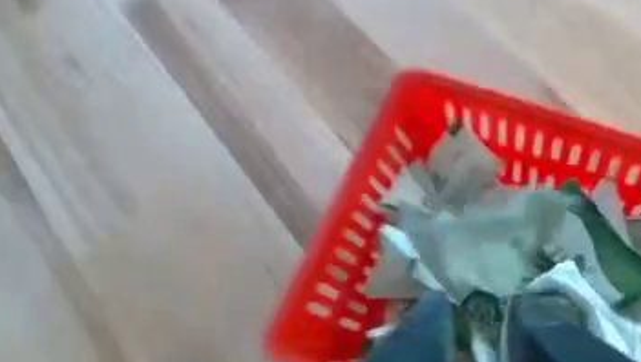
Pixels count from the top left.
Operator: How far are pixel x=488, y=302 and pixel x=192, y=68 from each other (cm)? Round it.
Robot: Somewhere around 22 cm.
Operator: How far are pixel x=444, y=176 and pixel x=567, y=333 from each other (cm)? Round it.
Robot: Somewhere around 15 cm.
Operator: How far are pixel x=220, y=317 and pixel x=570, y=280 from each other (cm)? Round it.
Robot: Somewhere around 16 cm.
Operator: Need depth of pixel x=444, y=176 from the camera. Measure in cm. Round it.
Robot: 22 cm, roughly.
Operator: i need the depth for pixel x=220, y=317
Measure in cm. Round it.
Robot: The depth is 28 cm.
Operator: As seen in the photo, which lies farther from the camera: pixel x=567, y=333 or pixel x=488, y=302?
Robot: Pixel x=488, y=302 is farther.
